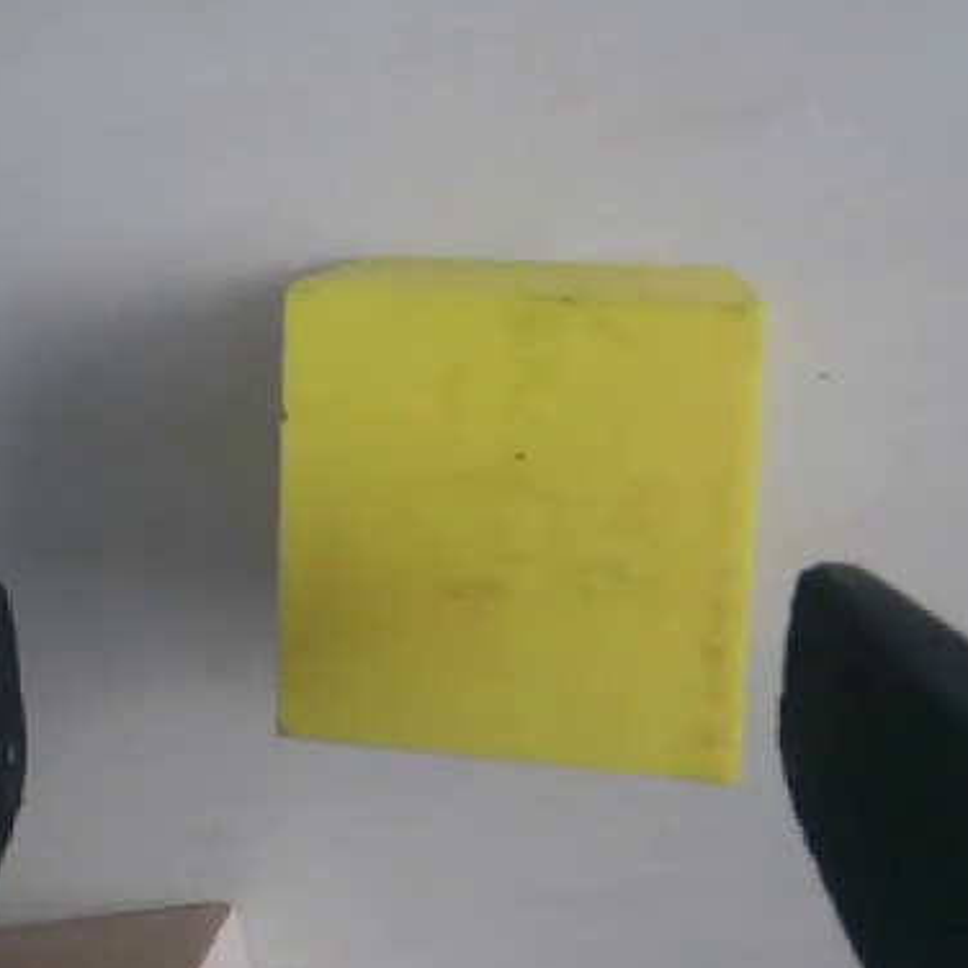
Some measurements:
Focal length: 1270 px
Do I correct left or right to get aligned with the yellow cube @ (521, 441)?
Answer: right
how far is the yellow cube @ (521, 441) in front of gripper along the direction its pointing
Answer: approximately 0.042m
